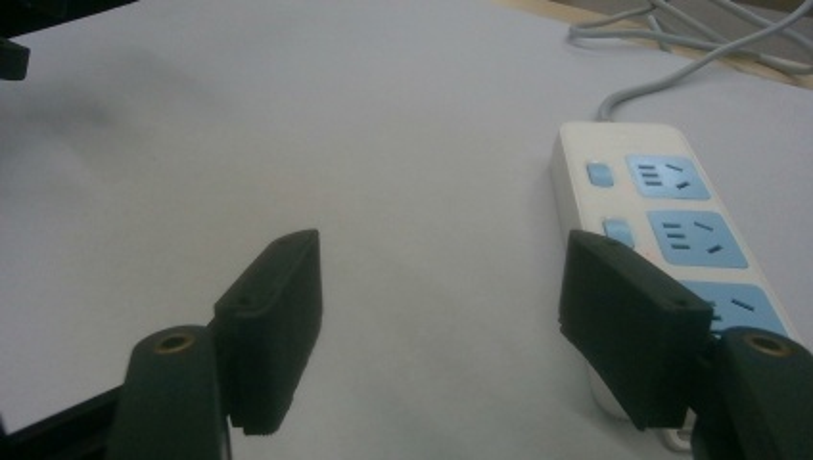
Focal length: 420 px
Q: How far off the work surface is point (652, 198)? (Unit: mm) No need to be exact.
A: 30 mm
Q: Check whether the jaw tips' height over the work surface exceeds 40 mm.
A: Yes
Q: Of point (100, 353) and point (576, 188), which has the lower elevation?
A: Point (100, 353)
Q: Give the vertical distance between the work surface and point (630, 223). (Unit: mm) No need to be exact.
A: 30 mm
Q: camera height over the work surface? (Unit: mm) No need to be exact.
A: 176 mm
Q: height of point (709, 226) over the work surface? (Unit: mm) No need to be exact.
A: 30 mm
